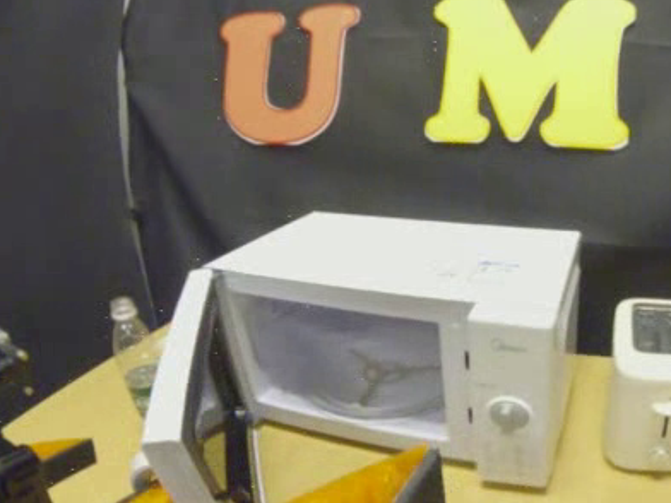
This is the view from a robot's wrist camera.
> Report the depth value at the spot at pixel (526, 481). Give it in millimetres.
529 millimetres
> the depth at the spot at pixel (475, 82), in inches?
35.8 inches
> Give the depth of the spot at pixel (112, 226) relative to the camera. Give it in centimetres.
105.6 centimetres
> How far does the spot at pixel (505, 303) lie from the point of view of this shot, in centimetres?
49.5 centimetres
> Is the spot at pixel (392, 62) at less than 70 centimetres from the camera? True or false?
false
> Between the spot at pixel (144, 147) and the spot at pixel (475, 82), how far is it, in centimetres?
72.3 centimetres
